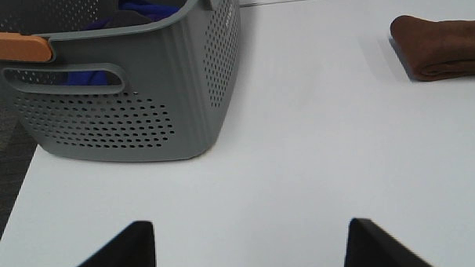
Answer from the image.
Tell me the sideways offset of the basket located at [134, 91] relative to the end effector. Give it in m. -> left: 0.107 meters
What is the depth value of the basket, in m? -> about 0.375 meters
